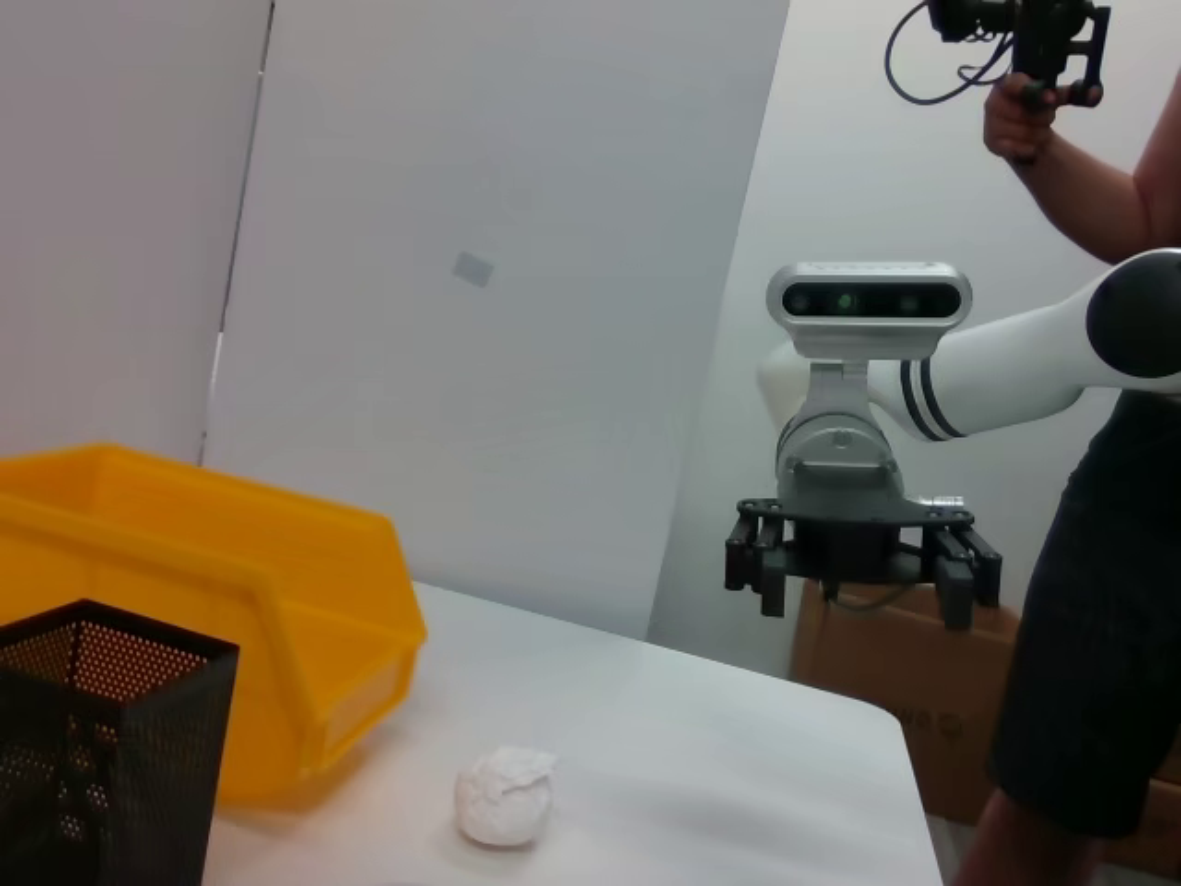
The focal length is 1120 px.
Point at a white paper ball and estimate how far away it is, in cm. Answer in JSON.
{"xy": [504, 798], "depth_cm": 52.6}
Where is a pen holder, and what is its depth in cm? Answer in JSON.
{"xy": [102, 755], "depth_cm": 36.4}
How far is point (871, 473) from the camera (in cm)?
56.2
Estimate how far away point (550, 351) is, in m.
0.898
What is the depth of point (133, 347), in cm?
80.5
